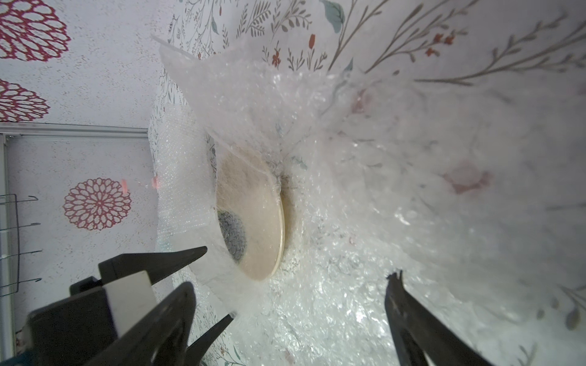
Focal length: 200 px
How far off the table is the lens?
5.4 inches

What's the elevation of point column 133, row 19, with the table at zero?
2.2 inches

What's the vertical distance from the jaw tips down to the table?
3.1 inches

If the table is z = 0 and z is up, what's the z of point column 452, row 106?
0.0 inches

